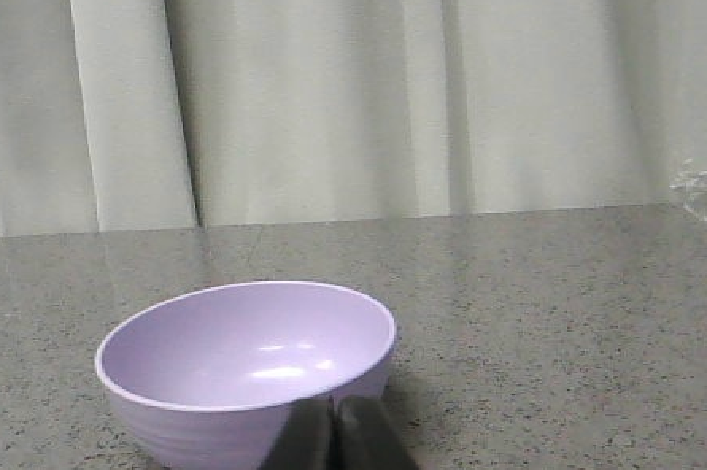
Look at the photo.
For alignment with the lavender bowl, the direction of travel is left.
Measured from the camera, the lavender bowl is 15.7 inches away.
